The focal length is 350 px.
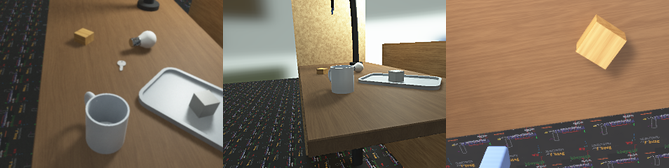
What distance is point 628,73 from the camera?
17.35 inches

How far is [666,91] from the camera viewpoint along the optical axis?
0.449 m

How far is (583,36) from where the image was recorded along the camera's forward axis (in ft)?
1.340

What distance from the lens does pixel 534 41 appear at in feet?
1.412

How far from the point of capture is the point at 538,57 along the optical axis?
440 mm
